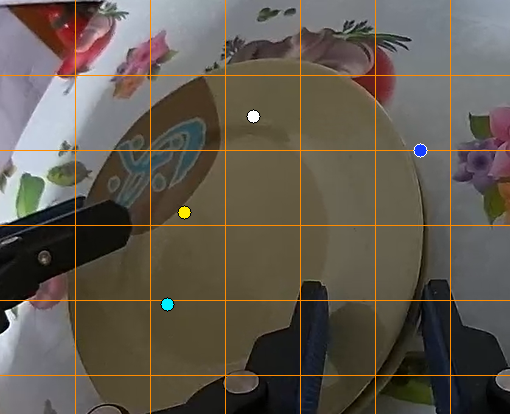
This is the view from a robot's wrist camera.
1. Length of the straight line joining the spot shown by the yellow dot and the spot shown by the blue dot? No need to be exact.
Roughly 0.09 meters.
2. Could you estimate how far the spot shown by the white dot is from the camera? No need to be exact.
Roughly 0.17 meters.
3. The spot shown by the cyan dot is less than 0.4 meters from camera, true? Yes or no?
Yes.
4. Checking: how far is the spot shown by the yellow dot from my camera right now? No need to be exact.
Roughly 0.18 meters.
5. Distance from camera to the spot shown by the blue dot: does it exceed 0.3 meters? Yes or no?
No.
